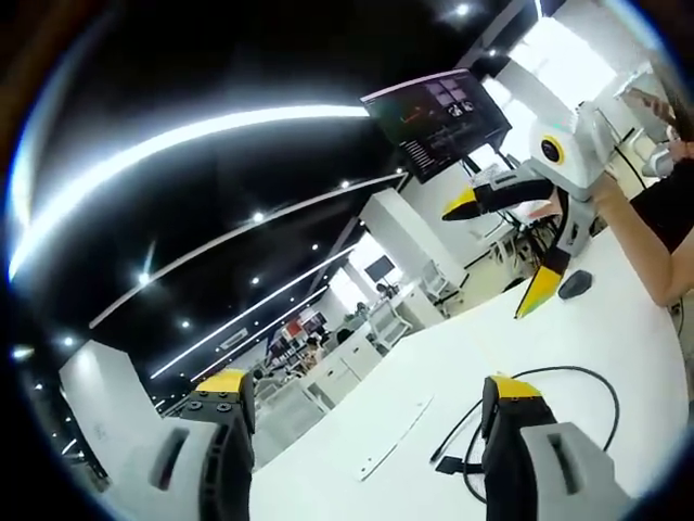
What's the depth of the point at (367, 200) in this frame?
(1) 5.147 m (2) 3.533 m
1
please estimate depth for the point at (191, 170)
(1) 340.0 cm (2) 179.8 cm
2
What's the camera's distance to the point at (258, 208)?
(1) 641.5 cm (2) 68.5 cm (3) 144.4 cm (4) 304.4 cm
4
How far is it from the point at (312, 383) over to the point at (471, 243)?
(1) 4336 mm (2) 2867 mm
1
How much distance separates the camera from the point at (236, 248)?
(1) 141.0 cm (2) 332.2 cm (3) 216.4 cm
2
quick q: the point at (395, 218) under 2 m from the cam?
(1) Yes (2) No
2
